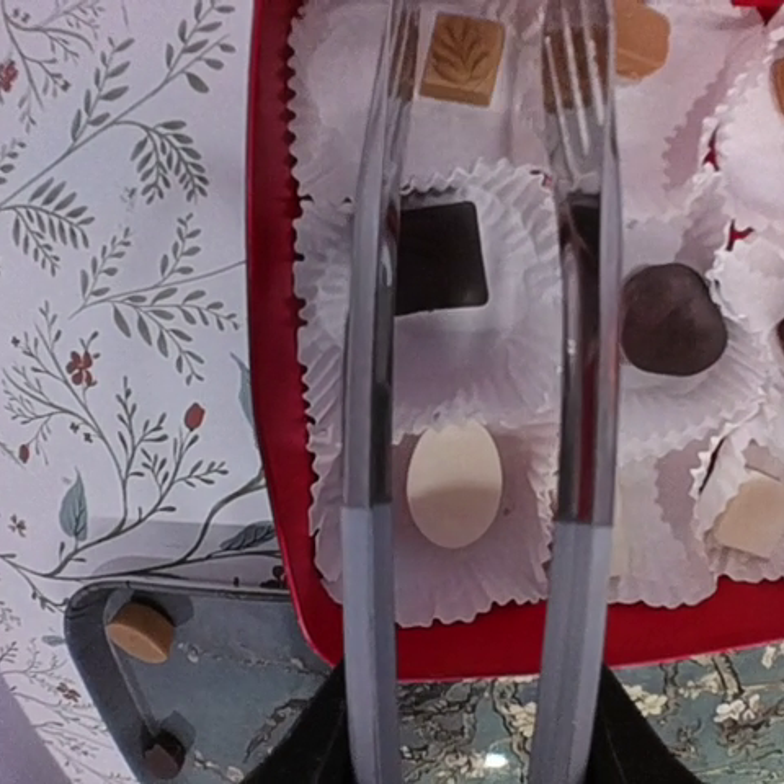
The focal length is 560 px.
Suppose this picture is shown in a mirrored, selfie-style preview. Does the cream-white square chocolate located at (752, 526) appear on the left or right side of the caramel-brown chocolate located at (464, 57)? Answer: left
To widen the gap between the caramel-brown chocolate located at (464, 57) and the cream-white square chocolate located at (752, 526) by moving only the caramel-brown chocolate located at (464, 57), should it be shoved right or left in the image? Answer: left
